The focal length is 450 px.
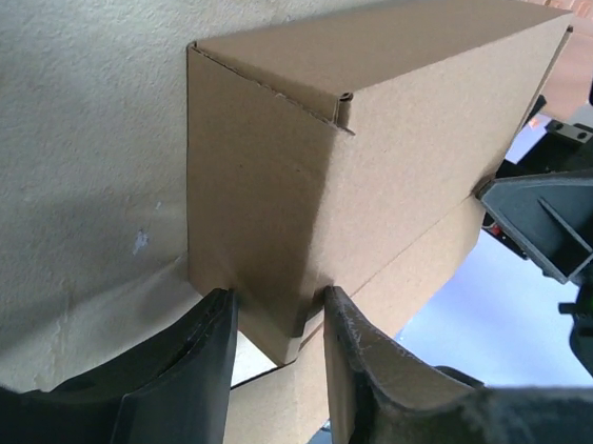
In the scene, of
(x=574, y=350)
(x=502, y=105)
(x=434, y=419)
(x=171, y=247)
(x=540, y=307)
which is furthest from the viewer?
(x=540, y=307)

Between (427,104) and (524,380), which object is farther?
(524,380)

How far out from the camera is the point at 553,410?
31 mm

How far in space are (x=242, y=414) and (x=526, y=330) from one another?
0.740m

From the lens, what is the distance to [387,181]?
0.440 ft

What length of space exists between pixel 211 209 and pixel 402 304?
4.74 inches

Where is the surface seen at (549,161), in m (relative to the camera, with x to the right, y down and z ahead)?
(0.179, -0.043, 0.317)

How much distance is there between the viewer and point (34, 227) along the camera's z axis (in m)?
0.106

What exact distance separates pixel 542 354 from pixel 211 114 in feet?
2.644

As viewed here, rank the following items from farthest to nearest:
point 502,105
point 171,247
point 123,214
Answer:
point 502,105 > point 171,247 > point 123,214

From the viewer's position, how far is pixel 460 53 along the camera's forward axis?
13.3 cm

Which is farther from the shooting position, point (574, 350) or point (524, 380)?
point (524, 380)

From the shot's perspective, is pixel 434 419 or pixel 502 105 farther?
pixel 502 105

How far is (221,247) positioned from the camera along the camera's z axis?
0.144 meters

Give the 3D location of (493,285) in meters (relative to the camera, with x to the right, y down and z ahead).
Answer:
(0.340, 0.110, 0.774)

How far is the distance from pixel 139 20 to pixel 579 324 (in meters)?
0.376

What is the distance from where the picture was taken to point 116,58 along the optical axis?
0.102m

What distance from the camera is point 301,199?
112 millimetres

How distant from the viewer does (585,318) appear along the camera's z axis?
342 millimetres

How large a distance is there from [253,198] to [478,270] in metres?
0.742

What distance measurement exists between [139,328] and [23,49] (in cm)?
10.2

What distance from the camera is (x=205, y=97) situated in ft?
0.394

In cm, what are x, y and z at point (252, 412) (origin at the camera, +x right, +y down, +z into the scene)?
(-1.5, 6.5, 15.5)
